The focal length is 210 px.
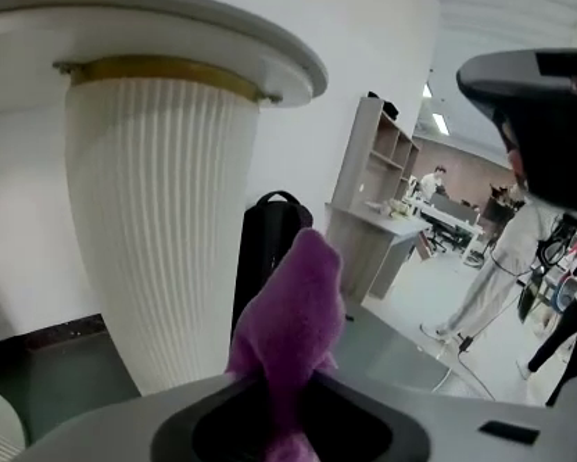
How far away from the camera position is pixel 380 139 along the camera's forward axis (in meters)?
1.264

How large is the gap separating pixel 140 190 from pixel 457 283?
3.349m

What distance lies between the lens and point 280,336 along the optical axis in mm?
83

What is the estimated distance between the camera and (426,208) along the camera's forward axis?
3037mm

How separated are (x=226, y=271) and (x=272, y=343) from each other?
0.269m

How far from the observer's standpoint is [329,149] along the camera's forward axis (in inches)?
39.91

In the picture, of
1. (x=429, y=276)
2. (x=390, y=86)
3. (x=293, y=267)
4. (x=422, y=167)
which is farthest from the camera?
(x=422, y=167)

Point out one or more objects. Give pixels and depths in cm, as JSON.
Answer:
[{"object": "cloth", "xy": [287, 318], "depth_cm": 8.5}]

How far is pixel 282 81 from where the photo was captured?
20.6 centimetres

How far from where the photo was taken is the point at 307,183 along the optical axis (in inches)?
39.64

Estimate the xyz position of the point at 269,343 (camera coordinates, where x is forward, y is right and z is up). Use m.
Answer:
(0.083, -0.008, -0.049)

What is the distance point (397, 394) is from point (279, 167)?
0.858 metres

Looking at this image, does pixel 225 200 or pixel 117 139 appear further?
pixel 225 200

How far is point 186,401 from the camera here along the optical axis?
2.10 inches

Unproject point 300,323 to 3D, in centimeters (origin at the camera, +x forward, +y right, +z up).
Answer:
(8.4, 0.5, -4.0)

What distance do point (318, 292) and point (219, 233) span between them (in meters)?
0.224

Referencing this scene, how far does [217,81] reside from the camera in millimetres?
185

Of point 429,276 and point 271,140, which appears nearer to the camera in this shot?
point 271,140
